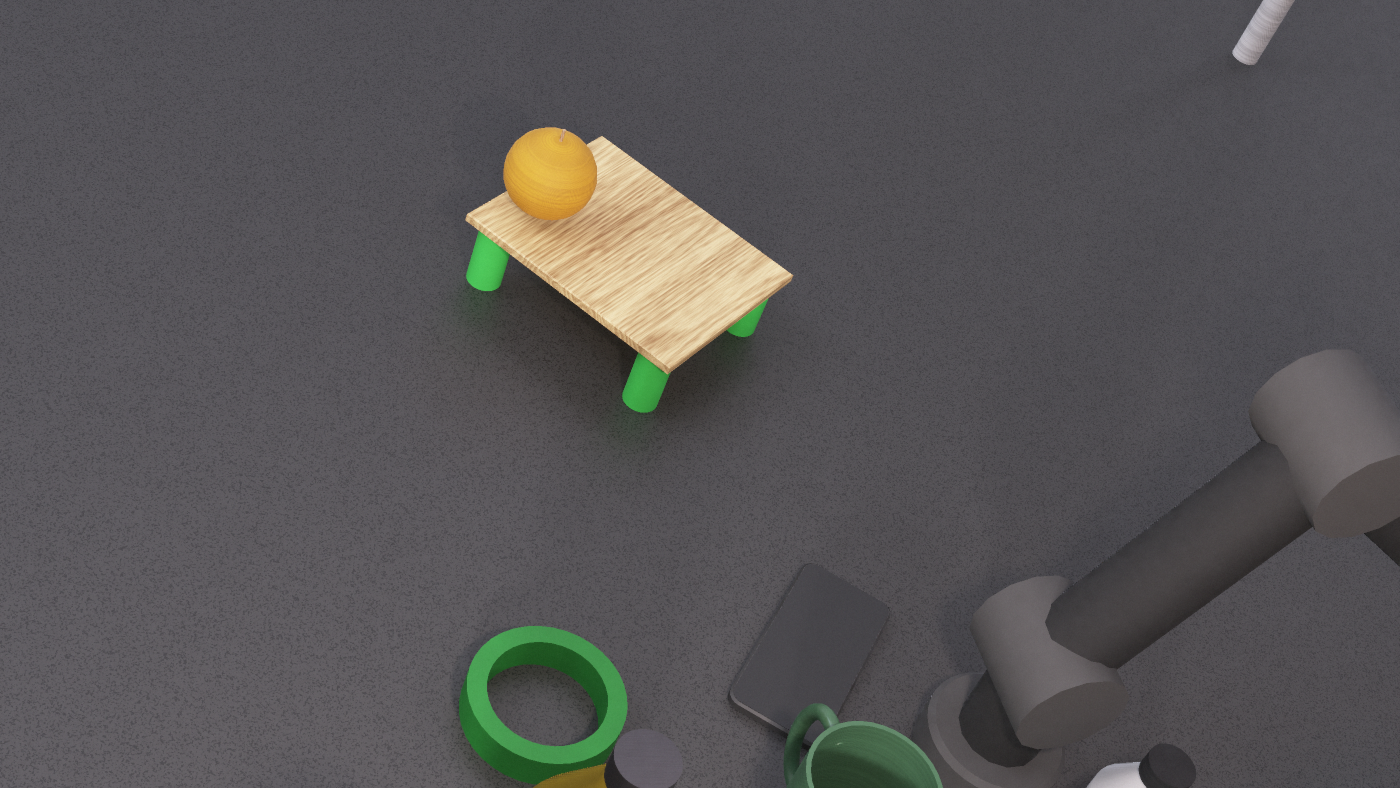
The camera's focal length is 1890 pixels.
(1) Work out how far the spot at pixel column 125, row 197 is from the camera's viewpoint. Answer in centimeters.
Solution: 137 centimetres
(2) In this image, is the spot at pixel column 1364, row 26 over 400 centimetres away from the camera? (yes/no)
Solution: no
(3) The spot at pixel column 295, row 180 is how far from the camera in centimeters?
Solution: 144 centimetres
(4) Can you measure the spot at pixel column 125, row 197 to the spot at pixel column 593, row 295 in centimeters?
Solution: 35 centimetres
